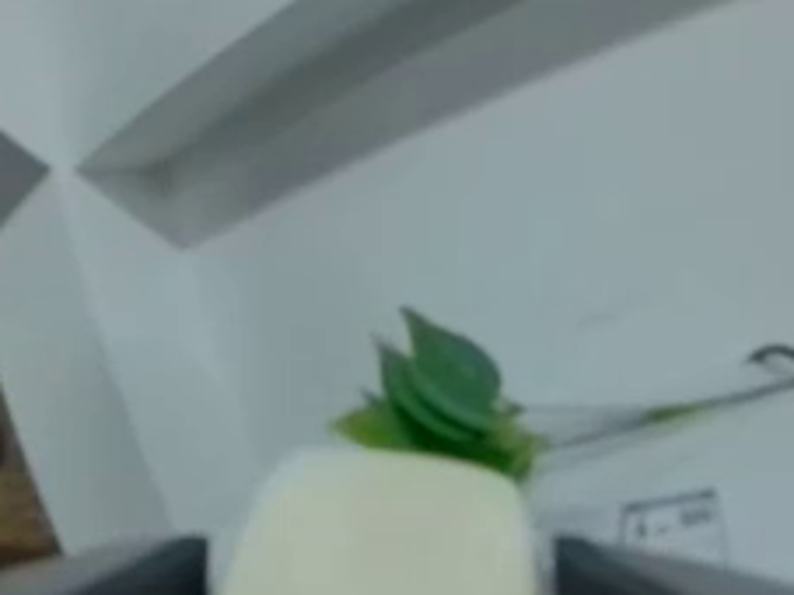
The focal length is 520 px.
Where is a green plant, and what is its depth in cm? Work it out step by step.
Pixel: (442, 400)
Opposite edges: (380, 374), (534, 456)
Size in pixels = √((534 - 380)² + (456 - 374)²) = 174 px
Real size ≈ 9.6 cm
Distance = focal length · real size / size in pixels = 520 · 9.6 / 174 = 28.7 cm
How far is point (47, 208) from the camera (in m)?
0.709
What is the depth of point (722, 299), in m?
0.508
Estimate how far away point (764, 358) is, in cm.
32.7
